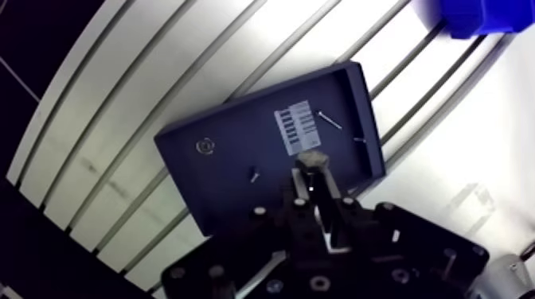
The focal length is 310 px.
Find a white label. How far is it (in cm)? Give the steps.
Pixel: (296, 128)
Opposite edges: (281, 133), (314, 122)
Size in the image = √((314 - 281)² + (133 - 122)²) = 35 px
Actual size ≈ 3.6 cm
Distance = focal length × actual size / size in the image = 310 × 3.6 / 35 = 31.9 cm
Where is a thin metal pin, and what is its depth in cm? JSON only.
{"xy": [329, 120], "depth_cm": 30.3}
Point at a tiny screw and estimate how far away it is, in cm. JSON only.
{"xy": [255, 174], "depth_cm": 32.3}
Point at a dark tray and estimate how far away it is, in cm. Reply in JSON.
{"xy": [230, 159], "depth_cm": 32.0}
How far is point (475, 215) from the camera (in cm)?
35.4
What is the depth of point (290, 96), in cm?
29.7
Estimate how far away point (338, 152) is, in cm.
32.0
